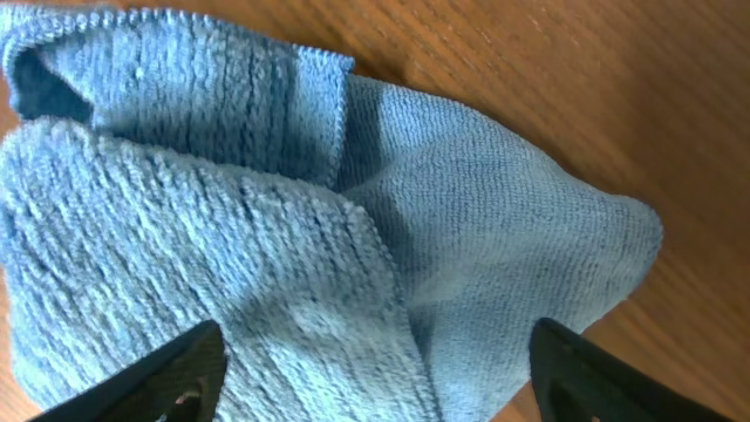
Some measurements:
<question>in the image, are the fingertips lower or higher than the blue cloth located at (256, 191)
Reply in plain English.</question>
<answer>The fingertips are lower in the image.</answer>
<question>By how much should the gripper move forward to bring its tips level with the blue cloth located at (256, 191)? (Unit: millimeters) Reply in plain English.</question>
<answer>Measured along the approach axis, the fingertips are short of the blue cloth located at (256, 191) by 23 millimeters.</answer>
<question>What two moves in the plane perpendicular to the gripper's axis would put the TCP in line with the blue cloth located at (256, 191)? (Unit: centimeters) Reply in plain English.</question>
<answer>To center the blue cloth located at (256, 191) on the tool axis, the gripper moves 3.1 centimeters to the left and 3.3 centimeters up.</answer>
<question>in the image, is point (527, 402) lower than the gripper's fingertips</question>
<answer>Yes.</answer>
